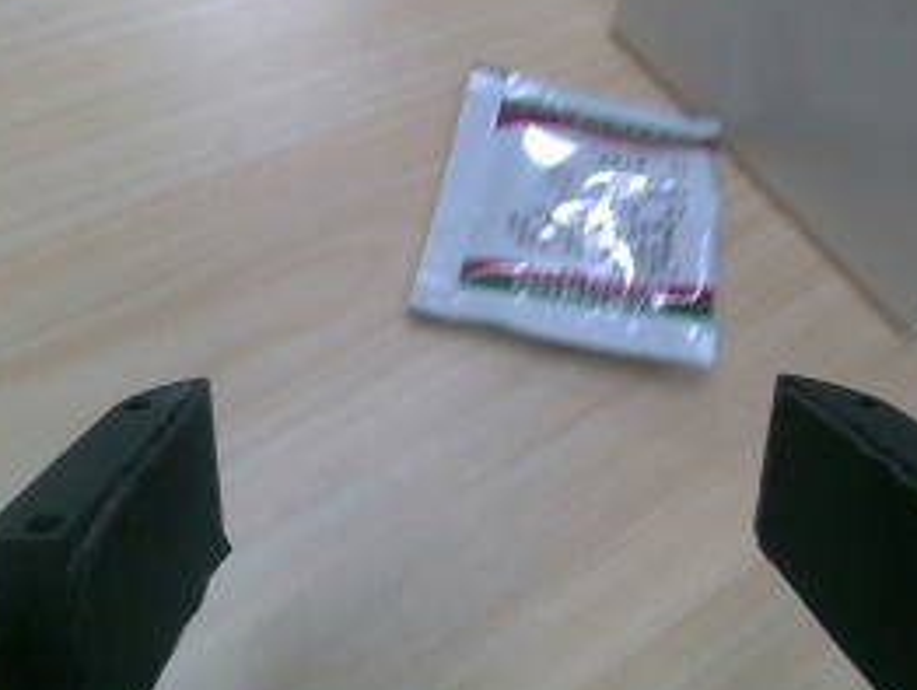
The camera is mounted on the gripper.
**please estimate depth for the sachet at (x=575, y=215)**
18.7 centimeters

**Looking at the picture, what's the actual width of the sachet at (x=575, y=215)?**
6.9 centimeters

